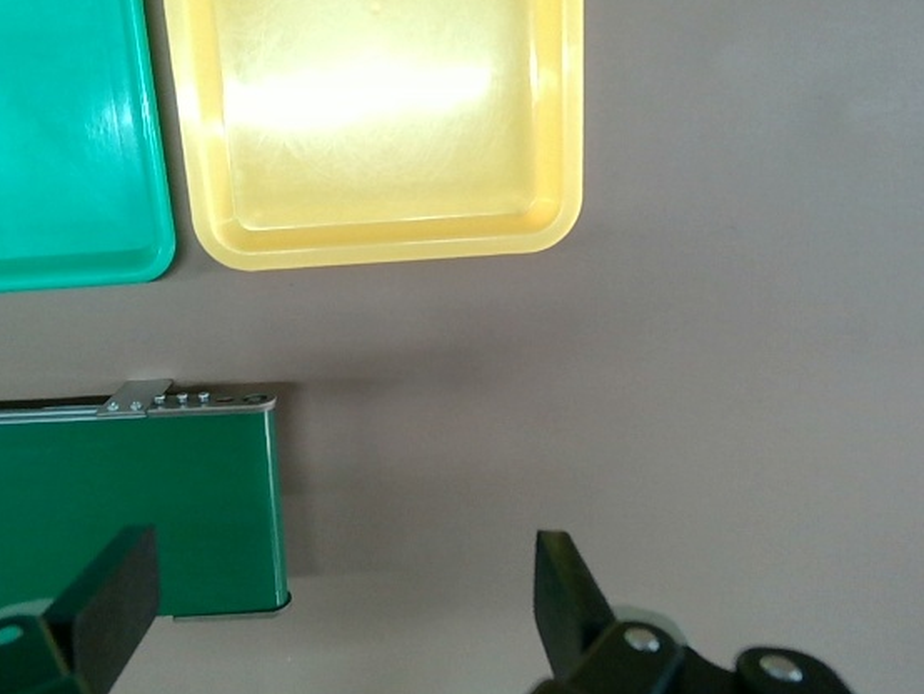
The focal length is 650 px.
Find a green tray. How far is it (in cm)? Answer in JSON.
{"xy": [10, 157], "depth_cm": 44.1}
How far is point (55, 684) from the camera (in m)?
0.089
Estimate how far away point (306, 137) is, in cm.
44.8
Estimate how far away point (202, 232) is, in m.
0.437
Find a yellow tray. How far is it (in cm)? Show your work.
Pixel: (377, 62)
Opposite edges: (177, 89), (581, 89)
Apparent span = 581 - 177 = 404 px
Real span: about 26.4 cm
Depth = focal length * real span / apparent span = 650 * 26.4 / 404 = 42.5 cm
